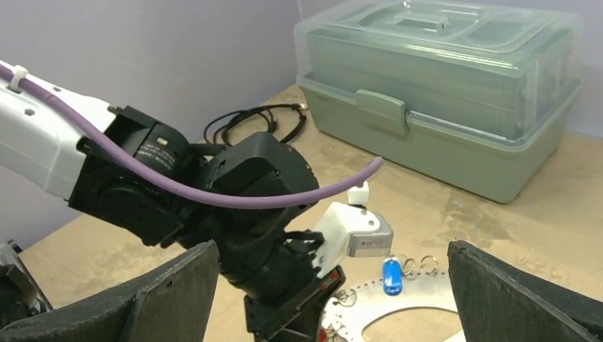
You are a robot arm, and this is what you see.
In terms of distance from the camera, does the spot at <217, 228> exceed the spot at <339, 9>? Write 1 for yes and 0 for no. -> 0
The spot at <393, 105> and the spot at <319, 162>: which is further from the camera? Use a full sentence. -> In terms of distance to the camera, between the spot at <393, 105> and the spot at <319, 162> the larger belongs to the spot at <319, 162>.
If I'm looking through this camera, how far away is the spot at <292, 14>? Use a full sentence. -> In this image, the depth of the spot at <292, 14> is roughly 99.8 cm.
